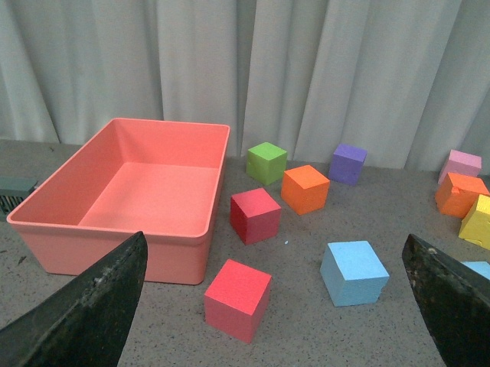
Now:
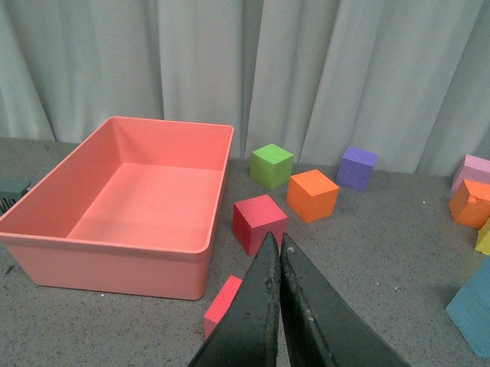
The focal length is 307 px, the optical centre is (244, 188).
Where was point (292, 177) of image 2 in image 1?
[285, 172]
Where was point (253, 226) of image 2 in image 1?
[248, 216]
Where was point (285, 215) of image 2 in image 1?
[279, 206]
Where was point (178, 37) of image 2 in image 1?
[176, 42]
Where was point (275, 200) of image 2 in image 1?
[270, 194]
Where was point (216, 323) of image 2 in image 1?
[216, 300]
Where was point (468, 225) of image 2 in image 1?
[453, 215]
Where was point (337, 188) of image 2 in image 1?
[328, 181]
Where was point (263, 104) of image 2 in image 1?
[258, 104]
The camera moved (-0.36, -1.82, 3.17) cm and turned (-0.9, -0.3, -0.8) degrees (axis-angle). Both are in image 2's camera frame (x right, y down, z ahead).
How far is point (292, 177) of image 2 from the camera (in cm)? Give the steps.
In image 1: (285, 172)
Lens distortion: small
Corrected for the turn = (285, 172) rotated by (0.9, 0.3, 0.8) degrees = (287, 168)
Parallax in y = 168 - 177 = -9 px, too small to triangulate
Depth by eye ≈ 54.0 cm
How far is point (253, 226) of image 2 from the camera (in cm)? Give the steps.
In image 1: (248, 216)
Lens distortion: small
Corrected for the turn = (248, 216) rotated by (0.9, 0.3, 0.8) degrees = (249, 211)
Parallax in y = 211 - 226 = -15 px
Pixels from centre = 211 - 188 = 23 px
Depth = (focal length · move down - pixels from centre · move ahead) / parallax = (307 · (-1.82) - 23 · 3.17) / (-15) = (-558.74 - 72.91) / (-15) = -631.65 / (-15) = 42.1 cm
